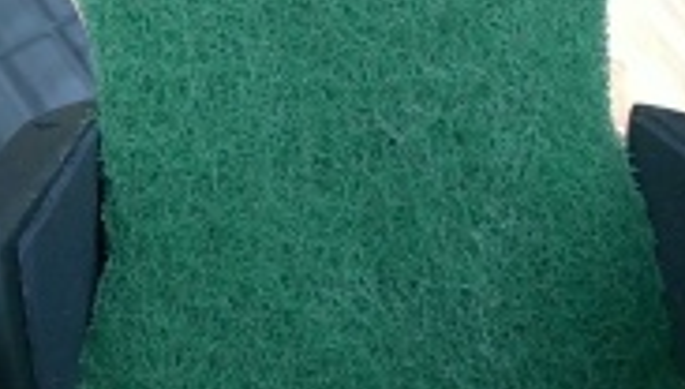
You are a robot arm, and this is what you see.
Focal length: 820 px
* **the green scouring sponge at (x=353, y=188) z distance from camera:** 8.4 centimetres
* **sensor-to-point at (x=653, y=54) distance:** 33.1 centimetres
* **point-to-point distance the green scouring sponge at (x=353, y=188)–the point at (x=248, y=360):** 2.0 centimetres
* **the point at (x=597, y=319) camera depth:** 8.7 centimetres
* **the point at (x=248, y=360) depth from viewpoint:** 8.2 centimetres
